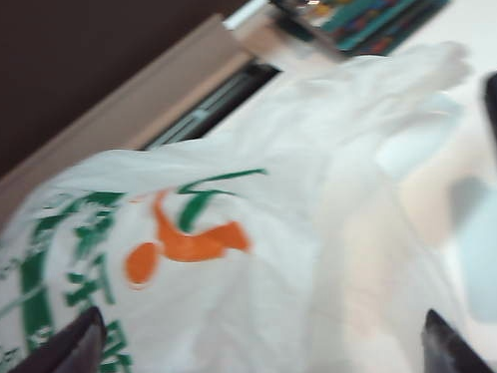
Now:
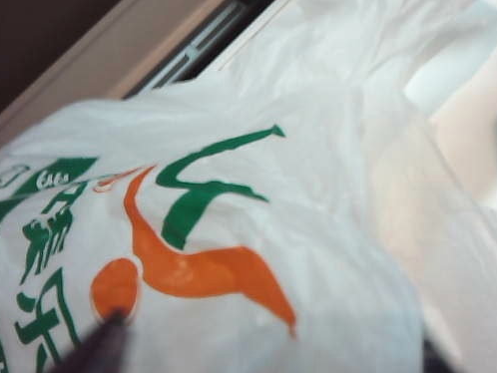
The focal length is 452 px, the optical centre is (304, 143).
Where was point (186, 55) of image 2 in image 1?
[196, 115]
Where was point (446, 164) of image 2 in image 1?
[408, 220]
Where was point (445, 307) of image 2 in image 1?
[401, 335]
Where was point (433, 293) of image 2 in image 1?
[392, 324]
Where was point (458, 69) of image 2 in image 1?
[421, 145]
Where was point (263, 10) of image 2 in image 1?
[267, 82]
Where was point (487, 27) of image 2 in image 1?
[445, 113]
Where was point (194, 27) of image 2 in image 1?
[205, 93]
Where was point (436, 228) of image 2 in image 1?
[397, 272]
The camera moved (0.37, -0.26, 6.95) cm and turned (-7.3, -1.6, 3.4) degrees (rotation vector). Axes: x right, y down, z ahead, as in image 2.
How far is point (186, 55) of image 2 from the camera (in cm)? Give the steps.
Match in image 1: (196, 115)
Lens distortion: small
Corrected for the turn = (196, 115) rotated by (7.3, 1.6, -3.4) degrees = (205, 63)
Parallax in x = 205 - 186 = 19 px
Pixels from centre = 205 - 304 = -99 px
Depth = (focal length · move right - pixels from centre · move ahead) / parallax = (452 · 0.37 - (-99) · 6.95) / 19 = (167.24 - (-688.05)) / 19 = 855.29 / 19 = 45.0 cm
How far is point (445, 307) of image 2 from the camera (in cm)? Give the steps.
Match in image 1: (401, 335)
Lens distortion: small
Corrected for the turn = (401, 335) rotated by (7.3, 1.6, -3.4) degrees = (419, 265)
Parallax in y = 265 - 307 = -42 px
Pixels from centre = 265 - 143 = 122 px
Depth = (focal length · move down - pixels from centre · move ahead) / parallax = (452 · (-0.26) - 122 · 6.95) / (-42) = (-117.52 - 847.9) / (-42) = -965.42 / (-42) = 23.0 cm
